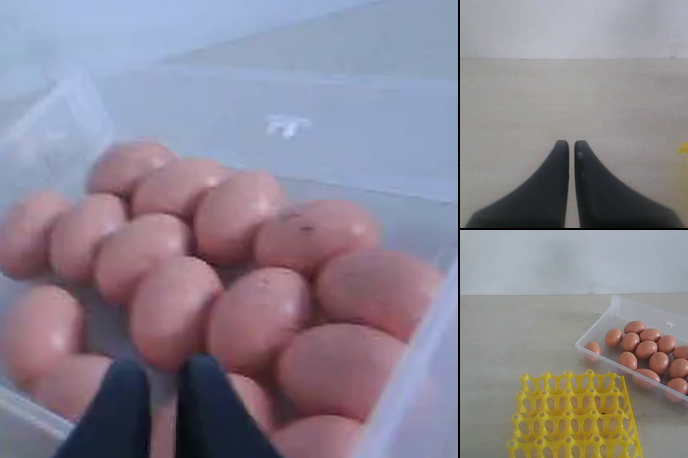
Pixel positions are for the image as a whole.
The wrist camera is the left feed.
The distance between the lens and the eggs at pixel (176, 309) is 35.6 centimetres.
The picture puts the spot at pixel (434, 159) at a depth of 42.0 centimetres.
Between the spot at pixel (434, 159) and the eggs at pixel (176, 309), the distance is 16.3 centimetres.
